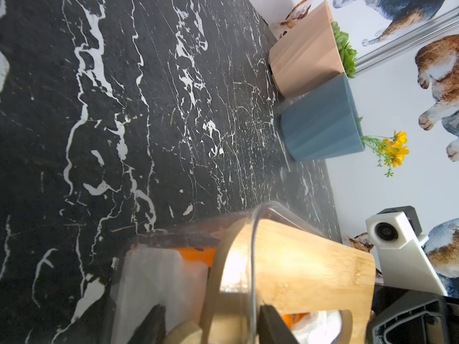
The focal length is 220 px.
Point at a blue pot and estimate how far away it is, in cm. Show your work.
Position in the image: (320, 126)
Opposite edges: (312, 91), (328, 157)
Size in the image = sqrt((328 - 312)^2 + (157 - 91)^2) = 68 px
Real size ≈ 11.7 cm
Depth = focal length * real size / size in the image = 220 * 11.7 / 68 = 37.9 cm
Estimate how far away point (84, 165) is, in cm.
14.1
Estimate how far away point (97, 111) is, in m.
0.155
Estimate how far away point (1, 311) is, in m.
0.100
